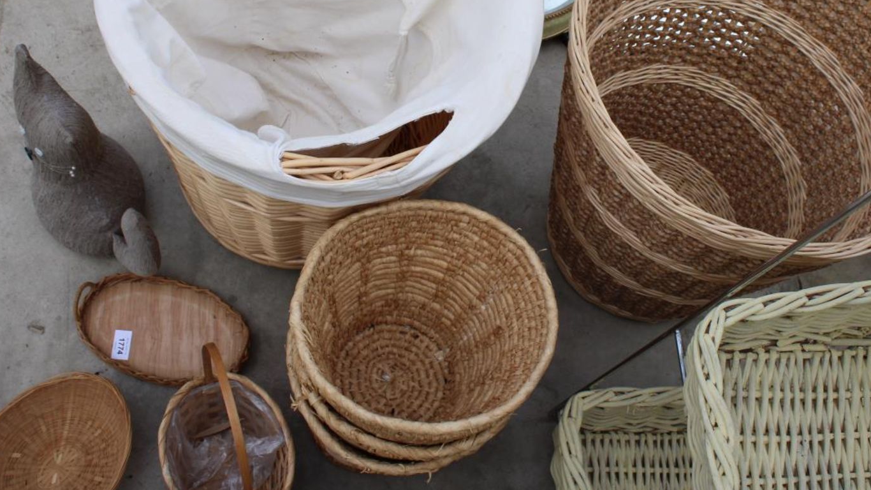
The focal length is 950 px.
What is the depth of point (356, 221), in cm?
106.4
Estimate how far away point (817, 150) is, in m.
1.271
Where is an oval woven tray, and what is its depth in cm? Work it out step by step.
Position in the image: (159, 325)
Edge pixels: (74, 308), (247, 344)
Size in the image = √((247 − 74)² + (344 − 308)²) = 177 px
Physical size ≈ 22.7 cm
Depth = focal length × physical size / size in the image = 950 × 22.7 / 177 = 121.8 cm
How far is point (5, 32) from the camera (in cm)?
142.8
